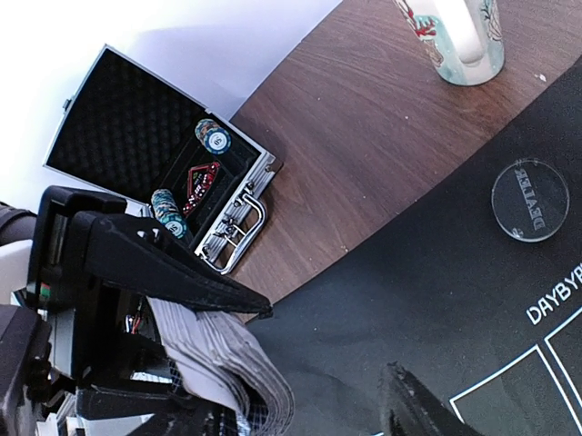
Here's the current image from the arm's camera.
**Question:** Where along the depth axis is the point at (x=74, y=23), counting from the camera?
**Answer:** 0.321 metres

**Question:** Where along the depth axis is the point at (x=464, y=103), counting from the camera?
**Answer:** 0.241 metres

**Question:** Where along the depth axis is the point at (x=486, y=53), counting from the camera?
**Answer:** 0.200 metres

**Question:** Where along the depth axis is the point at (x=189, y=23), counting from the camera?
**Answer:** 0.410 metres

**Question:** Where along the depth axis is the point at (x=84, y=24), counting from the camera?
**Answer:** 0.331 metres

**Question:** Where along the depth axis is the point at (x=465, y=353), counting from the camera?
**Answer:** 0.176 metres

